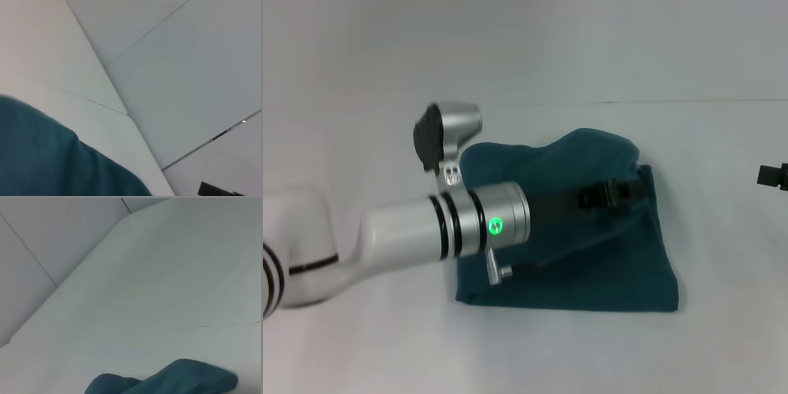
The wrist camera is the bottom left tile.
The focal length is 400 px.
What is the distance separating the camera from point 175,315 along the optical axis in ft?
2.055

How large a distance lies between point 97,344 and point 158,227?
438 millimetres

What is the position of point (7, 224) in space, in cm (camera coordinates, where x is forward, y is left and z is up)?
(104.3, 31.8, 18.5)

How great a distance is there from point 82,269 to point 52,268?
0.281ft

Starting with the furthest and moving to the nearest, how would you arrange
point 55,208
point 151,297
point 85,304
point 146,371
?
1. point 55,208
2. point 85,304
3. point 151,297
4. point 146,371

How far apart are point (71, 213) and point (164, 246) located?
1.303 feet

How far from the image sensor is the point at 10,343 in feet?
3.201

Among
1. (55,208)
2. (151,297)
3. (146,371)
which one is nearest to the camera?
(146,371)

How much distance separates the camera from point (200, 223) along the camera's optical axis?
881 millimetres

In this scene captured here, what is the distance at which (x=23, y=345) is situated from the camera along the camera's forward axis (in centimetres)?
91.4

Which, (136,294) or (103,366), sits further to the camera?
(136,294)

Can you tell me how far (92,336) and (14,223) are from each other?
1.550 ft

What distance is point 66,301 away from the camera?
0.990 meters

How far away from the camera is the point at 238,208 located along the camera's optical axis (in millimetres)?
823

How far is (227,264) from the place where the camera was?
0.660 meters

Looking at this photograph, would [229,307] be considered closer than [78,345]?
Yes

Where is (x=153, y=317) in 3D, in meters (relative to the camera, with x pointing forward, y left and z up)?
(0.662, -0.038, -0.035)

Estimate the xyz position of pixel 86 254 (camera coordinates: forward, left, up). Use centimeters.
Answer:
(121.4, 13.2, 12.7)

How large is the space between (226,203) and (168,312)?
36.5 cm

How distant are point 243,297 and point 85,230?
74.7cm

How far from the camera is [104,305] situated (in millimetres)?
823

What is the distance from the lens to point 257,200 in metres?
0.800
